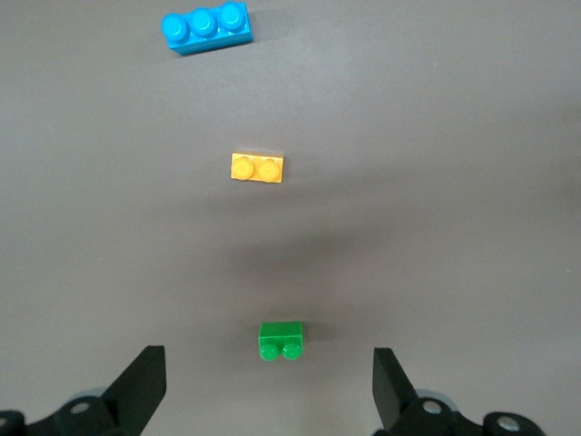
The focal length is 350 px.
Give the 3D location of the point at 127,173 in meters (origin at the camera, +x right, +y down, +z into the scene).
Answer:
(-0.222, -0.064, 0.468)

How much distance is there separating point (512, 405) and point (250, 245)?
1.704ft

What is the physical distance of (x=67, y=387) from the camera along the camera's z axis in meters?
0.564

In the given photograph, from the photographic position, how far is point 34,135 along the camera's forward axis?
45.2cm

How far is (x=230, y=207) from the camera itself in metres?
0.483

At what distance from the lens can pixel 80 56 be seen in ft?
1.400

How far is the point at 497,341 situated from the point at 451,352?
7.3 cm

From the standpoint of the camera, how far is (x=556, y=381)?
57.5 centimetres

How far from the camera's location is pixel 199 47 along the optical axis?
412 mm

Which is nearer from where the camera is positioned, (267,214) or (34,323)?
(267,214)

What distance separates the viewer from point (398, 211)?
488 millimetres

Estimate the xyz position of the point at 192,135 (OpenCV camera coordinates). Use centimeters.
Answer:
(-13.0, -11.2, 45.6)

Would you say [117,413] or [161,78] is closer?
[117,413]

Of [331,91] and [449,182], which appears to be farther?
[449,182]

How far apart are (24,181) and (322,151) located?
0.402 metres

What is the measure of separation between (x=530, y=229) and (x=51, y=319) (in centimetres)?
72.0

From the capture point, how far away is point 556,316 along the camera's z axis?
0.540 m

